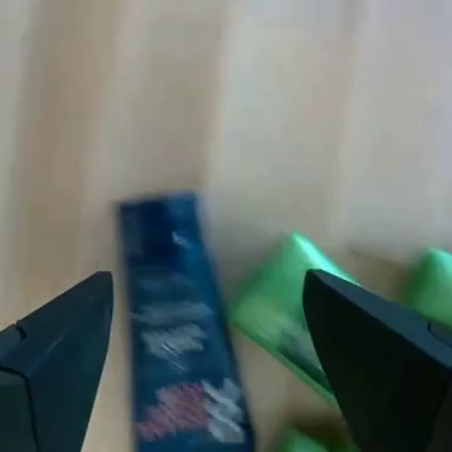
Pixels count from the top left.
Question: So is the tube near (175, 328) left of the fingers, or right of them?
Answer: Left

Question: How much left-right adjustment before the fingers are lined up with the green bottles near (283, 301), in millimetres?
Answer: 21 mm to the right

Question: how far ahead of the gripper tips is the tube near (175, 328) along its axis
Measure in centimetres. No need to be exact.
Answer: 2 cm

